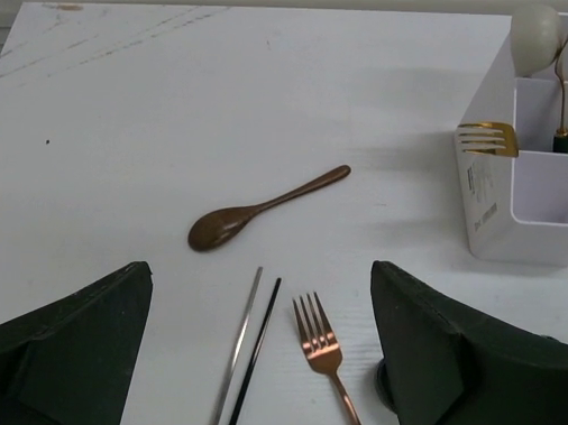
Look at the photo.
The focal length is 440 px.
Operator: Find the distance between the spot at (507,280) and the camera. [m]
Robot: Its depth is about 0.373 metres.
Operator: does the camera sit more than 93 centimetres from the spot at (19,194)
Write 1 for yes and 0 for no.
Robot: 0
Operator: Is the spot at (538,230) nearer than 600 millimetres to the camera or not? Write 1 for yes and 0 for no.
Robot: 1
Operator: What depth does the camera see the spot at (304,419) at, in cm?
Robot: The depth is 31.1 centimetres.
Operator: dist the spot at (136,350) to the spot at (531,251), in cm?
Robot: approx 33.5 centimetres
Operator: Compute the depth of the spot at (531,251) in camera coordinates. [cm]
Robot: That's 36.0 centimetres.
